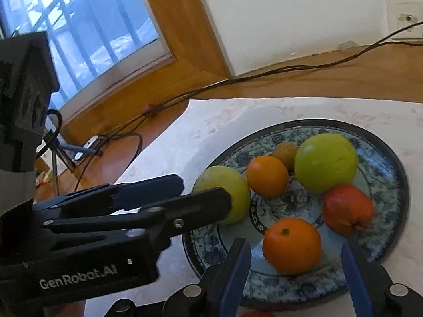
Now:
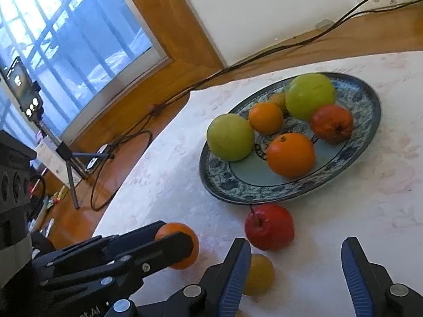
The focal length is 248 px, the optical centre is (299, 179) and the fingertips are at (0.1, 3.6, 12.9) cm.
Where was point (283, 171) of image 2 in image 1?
[280, 266]
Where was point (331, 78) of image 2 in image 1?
[353, 138]
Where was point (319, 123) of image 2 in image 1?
[332, 214]
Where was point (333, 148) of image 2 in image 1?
[341, 238]
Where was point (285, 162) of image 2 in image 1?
[284, 260]
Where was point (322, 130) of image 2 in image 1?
[335, 224]
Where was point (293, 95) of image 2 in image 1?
[306, 161]
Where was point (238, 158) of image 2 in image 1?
[228, 222]
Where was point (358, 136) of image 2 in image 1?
[376, 230]
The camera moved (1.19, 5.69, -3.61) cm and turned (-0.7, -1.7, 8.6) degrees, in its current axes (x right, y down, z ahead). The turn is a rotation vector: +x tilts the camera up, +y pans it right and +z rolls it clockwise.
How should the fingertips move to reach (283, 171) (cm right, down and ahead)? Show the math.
In image 1: (280, 266)
Lens distortion: small
Corrected for the turn = (280, 266) rotated by (0.7, 1.7, -8.6) degrees = (300, 264)
Parallax in y = 264 - 171 = 93 px
Pixels from centre = 264 - 179 = 85 px
Depth = (focal length * move down - pixels from centre * move ahead) / parallax = (248 * 5.69 - 85 * (-3.61)) / 93 = (1411.12 - (-306.85)) / 93 = 1717.97 / 93 = 18.5 cm
Right of the camera = (x - centre x) * depth / focal length = (283 - 299) * 18.5 / 248 = -1.2 cm
Down from the camera = (y - centre y) * depth / focal length = (171 - 179) * 18.5 / 248 = -0.6 cm
Offset = (right, down, depth) - fingertips = (-1.2, -0.6, 18.5) - (0.1, 3.6, 12.9) = (-1.3, -4.2, 5.6) cm
Between the fingers? no
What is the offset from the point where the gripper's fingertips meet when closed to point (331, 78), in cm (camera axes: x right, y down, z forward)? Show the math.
In image 1: (353, 138)
Lens distortion: too large to triangulate
Depth ~ 24.6 cm
Right of the camera ~ 3.5 cm
Down from the camera ~ -10.8 cm
Offset = (right, down, depth) - fingertips = (3.5, -10.8, 24.6) - (0.1, 3.6, 12.9) = (3.4, -14.4, 11.7) cm
Between the fingers? no
